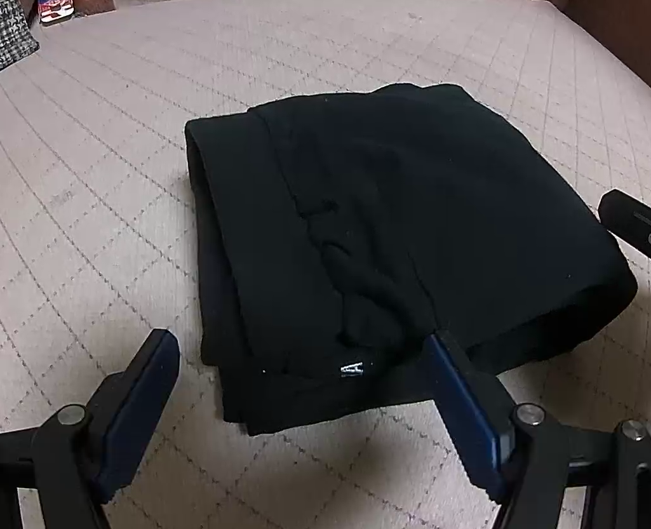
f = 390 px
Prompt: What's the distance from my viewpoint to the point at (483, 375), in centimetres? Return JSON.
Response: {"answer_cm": 8.9}

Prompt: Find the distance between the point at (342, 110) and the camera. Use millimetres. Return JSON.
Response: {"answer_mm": 196}

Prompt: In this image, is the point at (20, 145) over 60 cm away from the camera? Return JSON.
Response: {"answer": false}

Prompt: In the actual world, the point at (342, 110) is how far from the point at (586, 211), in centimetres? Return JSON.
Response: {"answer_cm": 13.8}

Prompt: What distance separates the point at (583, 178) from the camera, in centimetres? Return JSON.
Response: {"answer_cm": 25.5}

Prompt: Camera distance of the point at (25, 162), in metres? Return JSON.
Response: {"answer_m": 0.240}

